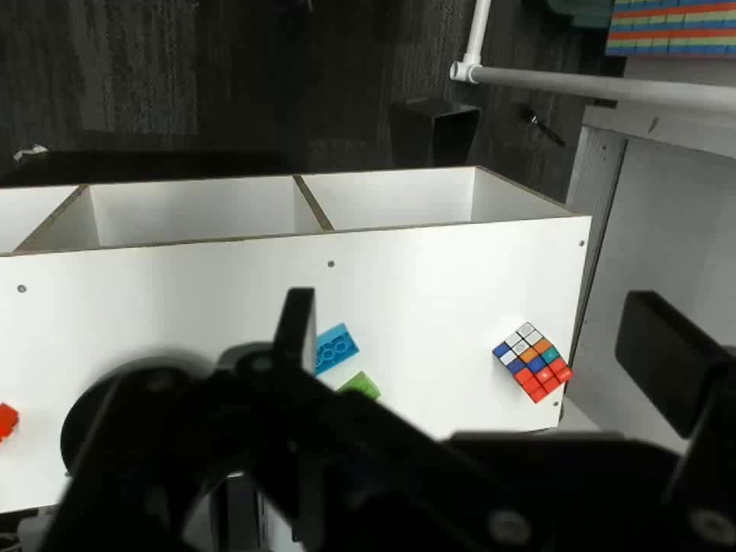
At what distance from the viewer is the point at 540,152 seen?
165.6cm

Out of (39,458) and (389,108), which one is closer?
(39,458)

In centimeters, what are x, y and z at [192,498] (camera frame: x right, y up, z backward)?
(-3.1, -3.9, -9.9)

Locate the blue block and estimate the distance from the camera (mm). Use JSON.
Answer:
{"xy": [336, 347], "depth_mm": 622}

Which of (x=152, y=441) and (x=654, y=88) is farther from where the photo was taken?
(x=654, y=88)

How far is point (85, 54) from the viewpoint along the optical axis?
1.25 metres

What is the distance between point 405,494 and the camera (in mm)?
75

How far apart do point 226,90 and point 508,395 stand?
1016 mm

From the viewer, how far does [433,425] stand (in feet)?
2.31

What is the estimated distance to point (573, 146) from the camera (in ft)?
5.38

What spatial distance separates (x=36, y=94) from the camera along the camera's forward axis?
125.9 centimetres

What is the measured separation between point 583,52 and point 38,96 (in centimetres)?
141.2

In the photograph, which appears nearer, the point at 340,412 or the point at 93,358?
the point at 340,412

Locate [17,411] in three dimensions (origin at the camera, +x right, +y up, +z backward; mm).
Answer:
(-361, -140, -577)

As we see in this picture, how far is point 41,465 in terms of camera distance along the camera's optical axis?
0.61 metres

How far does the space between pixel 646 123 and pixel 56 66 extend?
1.43m

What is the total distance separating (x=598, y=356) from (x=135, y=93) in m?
1.34

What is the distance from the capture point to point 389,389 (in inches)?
26.43
